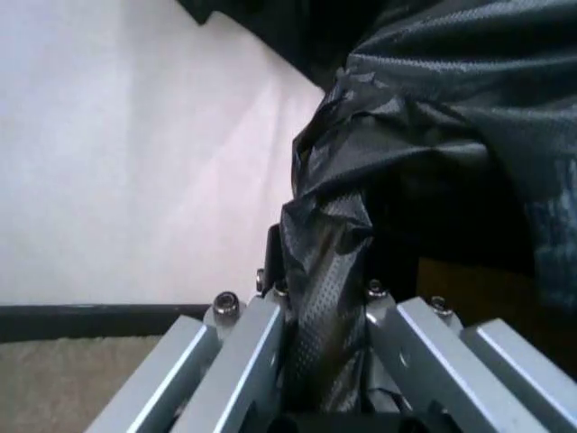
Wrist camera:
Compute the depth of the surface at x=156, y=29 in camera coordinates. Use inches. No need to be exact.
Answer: Looks like 12in.
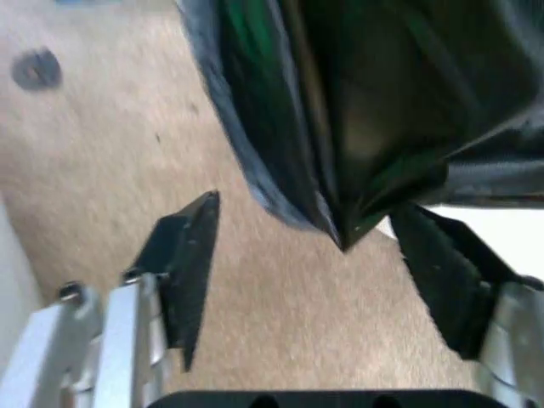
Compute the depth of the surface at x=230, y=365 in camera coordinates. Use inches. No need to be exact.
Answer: Looks like 14in.
